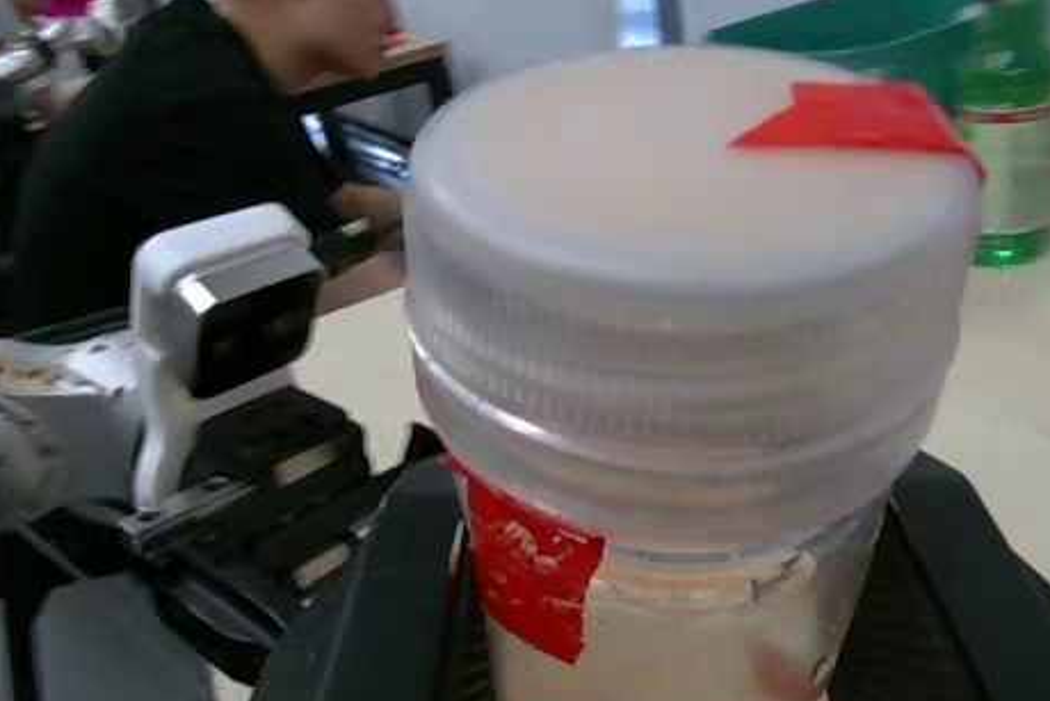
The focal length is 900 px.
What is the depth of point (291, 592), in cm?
22.2
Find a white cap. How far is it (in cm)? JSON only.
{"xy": [578, 352], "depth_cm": 5.4}
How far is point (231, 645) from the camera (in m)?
0.213
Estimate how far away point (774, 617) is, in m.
0.066
